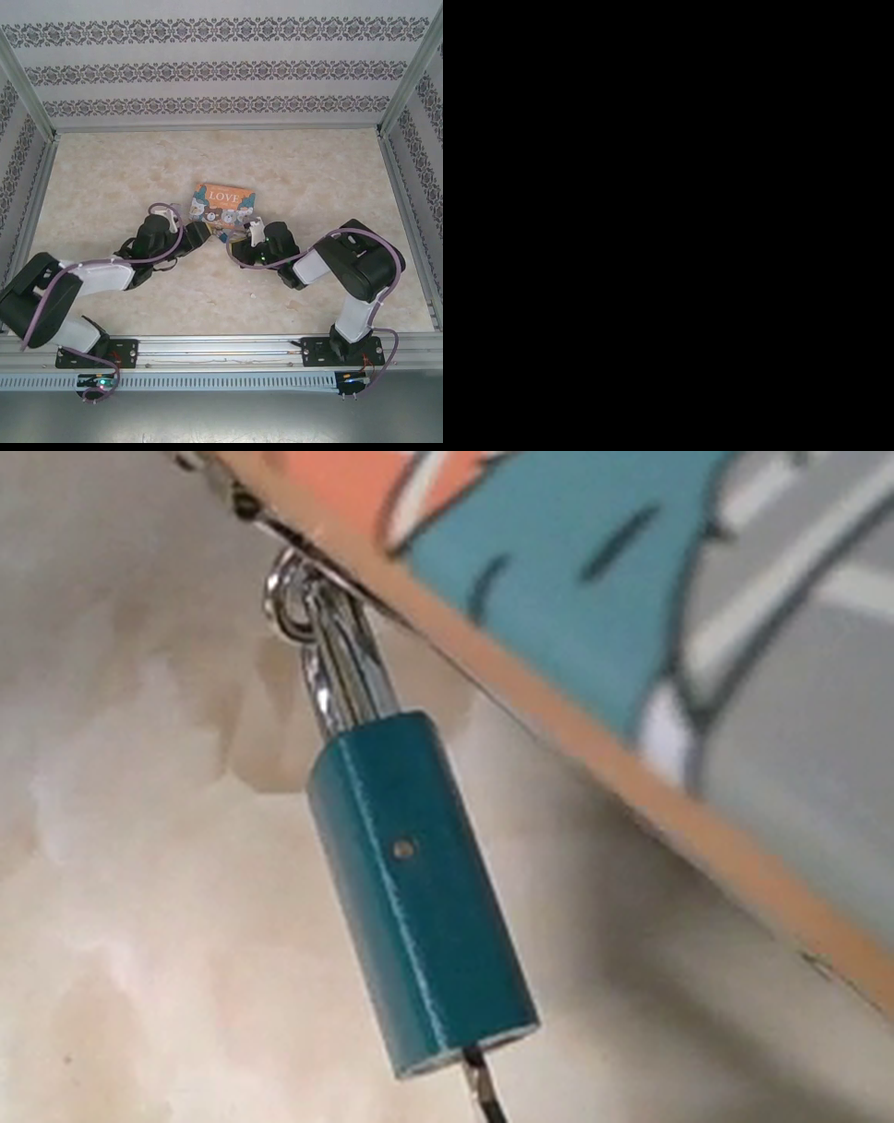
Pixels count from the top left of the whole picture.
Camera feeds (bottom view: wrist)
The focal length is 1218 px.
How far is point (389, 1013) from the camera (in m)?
0.086
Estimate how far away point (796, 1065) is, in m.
0.105
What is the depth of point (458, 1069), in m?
0.121
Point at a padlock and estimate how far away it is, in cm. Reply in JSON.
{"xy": [424, 896], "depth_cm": 8.5}
